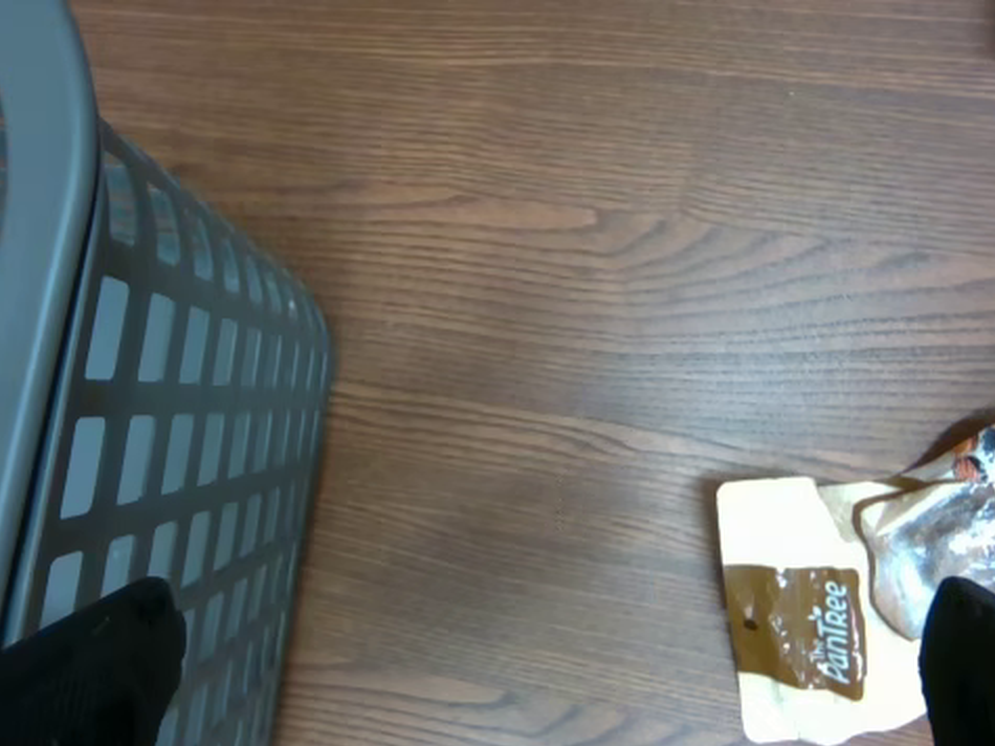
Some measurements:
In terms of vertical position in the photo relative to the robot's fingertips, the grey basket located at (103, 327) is further up.
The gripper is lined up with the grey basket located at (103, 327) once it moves 0.104 meters to the left and 0.009 meters up.
